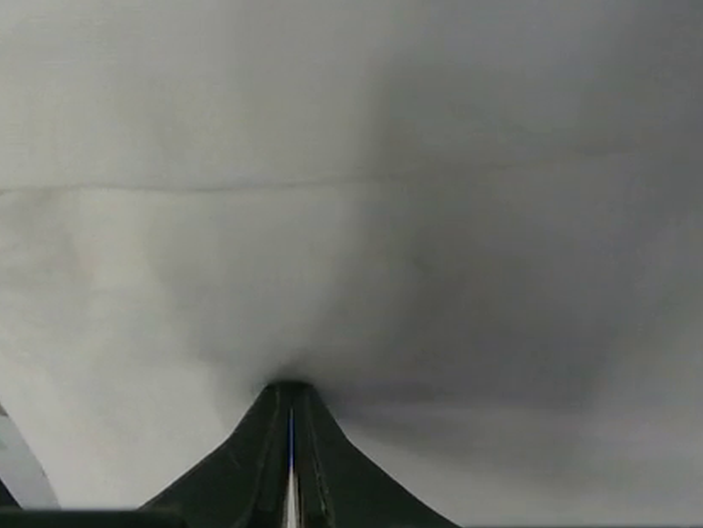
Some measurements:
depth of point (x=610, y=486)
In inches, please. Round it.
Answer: Estimated at 5 in.
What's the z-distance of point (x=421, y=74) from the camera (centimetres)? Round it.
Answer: The camera is 10 cm from point (x=421, y=74).
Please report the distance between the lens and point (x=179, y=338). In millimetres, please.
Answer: Approximately 143 mm.
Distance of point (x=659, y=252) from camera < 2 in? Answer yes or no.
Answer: No.
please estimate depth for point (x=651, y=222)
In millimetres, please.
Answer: Close to 99 mm.
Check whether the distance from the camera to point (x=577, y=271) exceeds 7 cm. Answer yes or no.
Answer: Yes.
